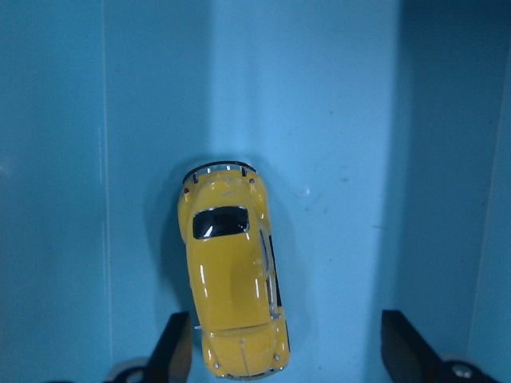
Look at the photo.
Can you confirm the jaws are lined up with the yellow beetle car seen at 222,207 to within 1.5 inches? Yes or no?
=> no
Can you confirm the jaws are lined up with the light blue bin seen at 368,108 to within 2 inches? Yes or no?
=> no
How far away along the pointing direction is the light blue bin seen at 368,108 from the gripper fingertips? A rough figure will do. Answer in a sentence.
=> Counting only the direction the gripper points, the light blue bin seen at 368,108 is ahead of the jaw tips by 5 centimeters.
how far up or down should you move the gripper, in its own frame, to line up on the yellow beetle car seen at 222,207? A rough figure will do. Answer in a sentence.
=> For the arm to point straight at the yellow beetle car seen at 222,207, its up/down shift in the gripper's frame is 5 centimeters up.
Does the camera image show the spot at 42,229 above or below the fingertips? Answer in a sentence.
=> In the camera image, the spot at 42,229 is above the fingertips.
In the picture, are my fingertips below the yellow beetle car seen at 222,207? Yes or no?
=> Yes.
